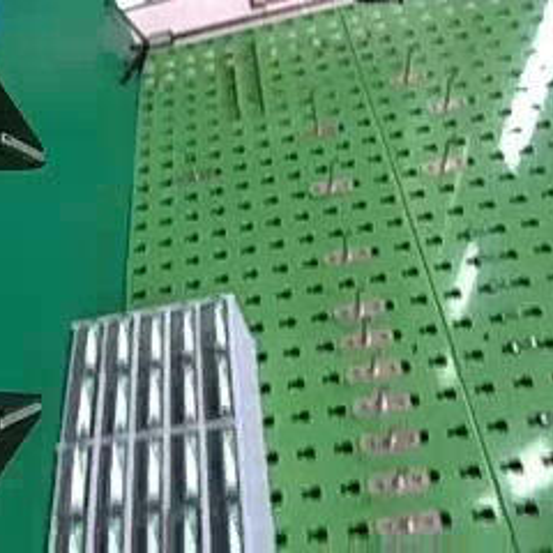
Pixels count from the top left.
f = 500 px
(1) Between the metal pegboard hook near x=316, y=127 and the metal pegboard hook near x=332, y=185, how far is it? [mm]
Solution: About 159 mm
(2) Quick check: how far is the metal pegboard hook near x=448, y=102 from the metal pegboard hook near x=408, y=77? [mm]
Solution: About 110 mm
